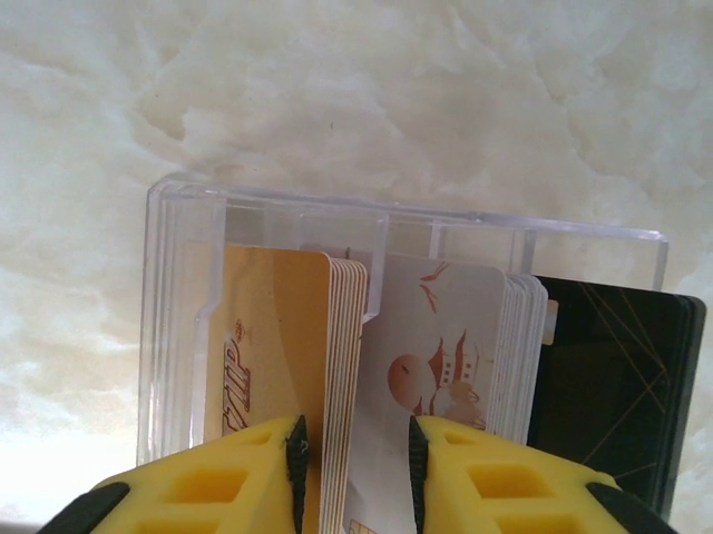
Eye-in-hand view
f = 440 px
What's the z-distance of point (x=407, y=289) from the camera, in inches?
About 3.8 in

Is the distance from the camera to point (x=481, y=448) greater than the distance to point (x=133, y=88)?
Nope

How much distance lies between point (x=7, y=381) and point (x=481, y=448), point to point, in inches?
About 4.9 in

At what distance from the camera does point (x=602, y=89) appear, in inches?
About 6.6 in

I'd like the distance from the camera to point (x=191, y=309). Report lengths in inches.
About 5.1 in

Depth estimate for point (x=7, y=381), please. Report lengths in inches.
About 4.7 in

